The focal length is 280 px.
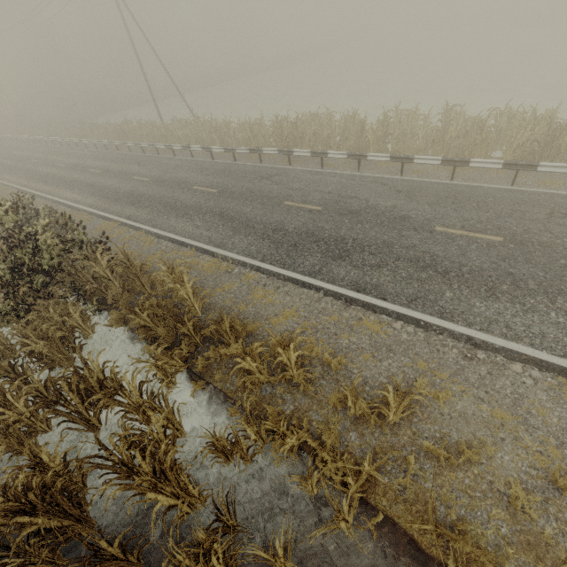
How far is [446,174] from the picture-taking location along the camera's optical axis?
12.1 m

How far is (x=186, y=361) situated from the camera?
7320 millimetres

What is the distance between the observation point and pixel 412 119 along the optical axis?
1470 centimetres

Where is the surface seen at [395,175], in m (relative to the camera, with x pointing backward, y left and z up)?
(-12.63, -4.99, 4.80)

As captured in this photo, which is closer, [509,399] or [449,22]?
[509,399]

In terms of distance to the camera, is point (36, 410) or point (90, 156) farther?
point (90, 156)

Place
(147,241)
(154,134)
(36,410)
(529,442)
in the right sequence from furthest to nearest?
(154,134) > (147,241) > (36,410) > (529,442)

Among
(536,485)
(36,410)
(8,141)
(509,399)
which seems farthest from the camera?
(8,141)

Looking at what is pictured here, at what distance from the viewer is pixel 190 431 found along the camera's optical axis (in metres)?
6.19

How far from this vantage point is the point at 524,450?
4.68 m

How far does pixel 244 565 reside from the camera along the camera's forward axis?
441 cm

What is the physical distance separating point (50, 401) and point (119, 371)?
5.73ft

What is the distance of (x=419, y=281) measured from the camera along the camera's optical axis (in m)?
7.51

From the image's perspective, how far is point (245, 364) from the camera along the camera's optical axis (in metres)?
5.66

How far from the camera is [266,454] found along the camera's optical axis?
5.57 metres

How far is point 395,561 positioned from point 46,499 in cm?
536

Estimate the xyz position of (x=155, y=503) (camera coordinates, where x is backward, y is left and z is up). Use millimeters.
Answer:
(-5238, 2365, -4068)

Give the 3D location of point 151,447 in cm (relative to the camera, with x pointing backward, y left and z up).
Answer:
(-493, 230, -286)

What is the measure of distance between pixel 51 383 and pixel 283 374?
4.39 metres

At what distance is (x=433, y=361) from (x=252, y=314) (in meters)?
4.55

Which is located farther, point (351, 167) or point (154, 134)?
point (154, 134)
